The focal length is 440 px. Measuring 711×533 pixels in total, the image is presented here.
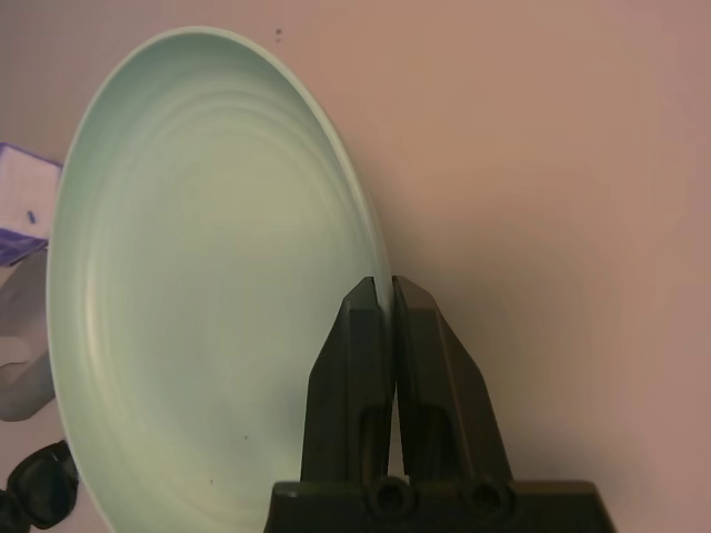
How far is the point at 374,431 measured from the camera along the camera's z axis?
3.21 inches

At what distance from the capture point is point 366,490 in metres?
0.061

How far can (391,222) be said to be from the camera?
0.221 metres

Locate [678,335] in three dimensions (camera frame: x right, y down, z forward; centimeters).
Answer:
(11.1, 2.3, 14.6)

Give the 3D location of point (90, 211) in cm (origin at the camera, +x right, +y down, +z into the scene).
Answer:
(-12.2, -2.6, 20.4)

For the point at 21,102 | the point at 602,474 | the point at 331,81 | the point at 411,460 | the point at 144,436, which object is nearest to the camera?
the point at 411,460

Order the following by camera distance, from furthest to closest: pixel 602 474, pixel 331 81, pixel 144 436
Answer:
1. pixel 331 81
2. pixel 144 436
3. pixel 602 474

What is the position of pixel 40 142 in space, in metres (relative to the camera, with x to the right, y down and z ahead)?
(-0.387, -0.156, 0.540)

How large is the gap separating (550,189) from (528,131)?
30 millimetres

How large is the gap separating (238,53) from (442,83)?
0.113 meters

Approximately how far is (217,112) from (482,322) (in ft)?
0.445

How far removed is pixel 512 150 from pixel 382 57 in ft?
0.342

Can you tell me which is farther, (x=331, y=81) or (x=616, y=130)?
(x=331, y=81)

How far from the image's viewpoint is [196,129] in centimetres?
17.2

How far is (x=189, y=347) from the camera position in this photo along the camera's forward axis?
0.613ft

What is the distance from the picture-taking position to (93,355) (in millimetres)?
205

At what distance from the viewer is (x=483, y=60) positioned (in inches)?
8.33

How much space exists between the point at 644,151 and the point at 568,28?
0.229 ft

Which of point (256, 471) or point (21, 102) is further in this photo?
point (21, 102)

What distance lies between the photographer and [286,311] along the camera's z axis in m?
0.158

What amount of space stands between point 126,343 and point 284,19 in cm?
24.9

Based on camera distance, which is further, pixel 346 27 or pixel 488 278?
pixel 346 27

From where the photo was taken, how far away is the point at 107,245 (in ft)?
0.675
